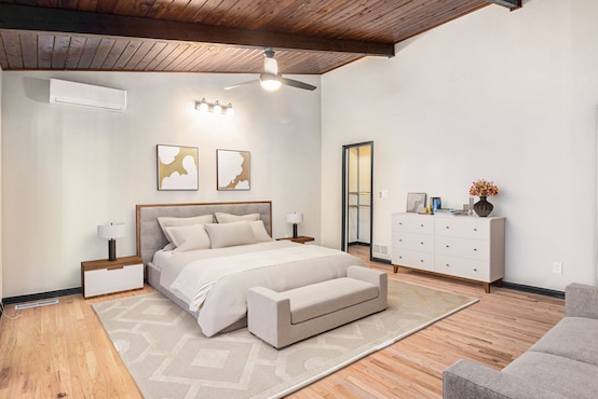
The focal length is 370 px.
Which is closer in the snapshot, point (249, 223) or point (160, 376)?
point (160, 376)

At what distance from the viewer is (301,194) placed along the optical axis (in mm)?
6805

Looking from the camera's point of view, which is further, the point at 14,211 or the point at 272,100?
the point at 272,100

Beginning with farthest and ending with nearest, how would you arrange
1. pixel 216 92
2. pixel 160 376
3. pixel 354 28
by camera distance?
1. pixel 216 92
2. pixel 354 28
3. pixel 160 376

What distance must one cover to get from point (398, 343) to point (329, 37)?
3.70 m

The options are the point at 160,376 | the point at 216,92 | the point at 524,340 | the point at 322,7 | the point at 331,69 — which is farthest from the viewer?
the point at 331,69

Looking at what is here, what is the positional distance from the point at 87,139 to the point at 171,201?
1299mm

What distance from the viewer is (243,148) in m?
6.02

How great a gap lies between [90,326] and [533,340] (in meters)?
3.96

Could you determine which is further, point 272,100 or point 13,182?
point 272,100

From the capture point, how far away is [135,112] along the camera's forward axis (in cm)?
497

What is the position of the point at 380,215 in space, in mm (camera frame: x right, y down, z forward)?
(1383, 263, 6161)

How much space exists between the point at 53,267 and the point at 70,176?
1.11m

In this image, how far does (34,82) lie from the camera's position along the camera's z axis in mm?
4267

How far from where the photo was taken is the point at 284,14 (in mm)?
3718

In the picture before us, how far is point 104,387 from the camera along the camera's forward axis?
2422 millimetres

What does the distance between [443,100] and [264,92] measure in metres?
2.89

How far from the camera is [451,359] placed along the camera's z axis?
107 inches

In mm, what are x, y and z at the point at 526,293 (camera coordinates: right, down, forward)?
(2738, 1136, 4350)

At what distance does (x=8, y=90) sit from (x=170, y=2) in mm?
2386

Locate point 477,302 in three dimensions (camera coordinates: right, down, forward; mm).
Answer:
(2012, 1158, 4077)

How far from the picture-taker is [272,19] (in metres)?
3.81

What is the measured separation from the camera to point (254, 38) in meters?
4.01
